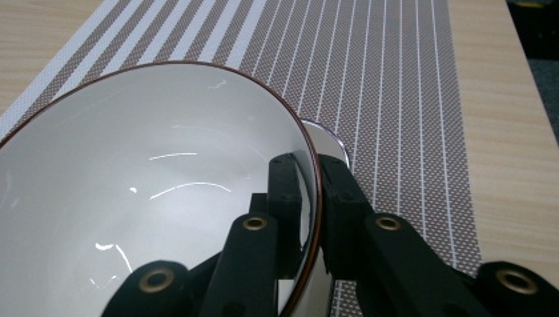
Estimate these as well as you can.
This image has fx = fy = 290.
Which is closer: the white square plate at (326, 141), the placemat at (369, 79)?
white square plate
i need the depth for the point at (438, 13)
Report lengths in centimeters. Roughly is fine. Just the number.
24
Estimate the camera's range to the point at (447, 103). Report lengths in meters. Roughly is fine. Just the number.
0.19
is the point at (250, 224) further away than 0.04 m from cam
Yes
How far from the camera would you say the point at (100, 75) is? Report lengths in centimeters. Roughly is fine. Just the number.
22
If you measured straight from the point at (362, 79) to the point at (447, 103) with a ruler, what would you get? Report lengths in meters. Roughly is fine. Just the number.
0.06
